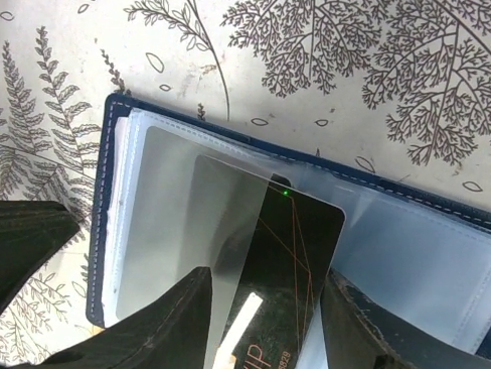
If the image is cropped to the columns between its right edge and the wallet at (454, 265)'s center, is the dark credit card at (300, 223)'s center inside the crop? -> no
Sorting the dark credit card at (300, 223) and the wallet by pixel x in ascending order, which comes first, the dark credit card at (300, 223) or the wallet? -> the dark credit card
